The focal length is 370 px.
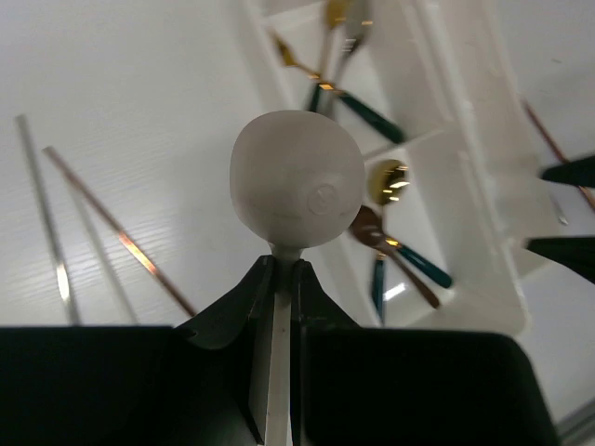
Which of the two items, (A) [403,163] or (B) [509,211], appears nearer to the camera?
(A) [403,163]

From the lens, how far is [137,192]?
320mm

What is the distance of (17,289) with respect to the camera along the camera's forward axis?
29.8 centimetres

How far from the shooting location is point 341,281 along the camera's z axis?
351 mm

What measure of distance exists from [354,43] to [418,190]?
0.538 ft

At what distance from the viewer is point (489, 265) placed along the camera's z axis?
0.35m

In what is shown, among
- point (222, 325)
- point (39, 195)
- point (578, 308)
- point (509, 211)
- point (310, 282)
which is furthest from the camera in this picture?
point (578, 308)

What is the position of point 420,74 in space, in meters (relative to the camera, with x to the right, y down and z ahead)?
(0.110, -0.135, 0.324)

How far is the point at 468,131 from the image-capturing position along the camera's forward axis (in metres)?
0.30

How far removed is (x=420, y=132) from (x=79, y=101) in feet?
1.01

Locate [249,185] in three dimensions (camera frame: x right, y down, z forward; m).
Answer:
(-0.016, -0.014, 0.120)

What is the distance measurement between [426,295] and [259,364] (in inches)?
13.94

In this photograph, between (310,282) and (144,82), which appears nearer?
(310,282)

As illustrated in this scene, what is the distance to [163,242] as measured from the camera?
32.8 centimetres

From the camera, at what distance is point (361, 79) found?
369 millimetres

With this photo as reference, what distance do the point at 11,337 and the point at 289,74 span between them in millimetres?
352

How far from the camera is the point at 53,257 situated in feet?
1.00

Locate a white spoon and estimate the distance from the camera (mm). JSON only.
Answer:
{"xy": [297, 177], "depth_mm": 116}
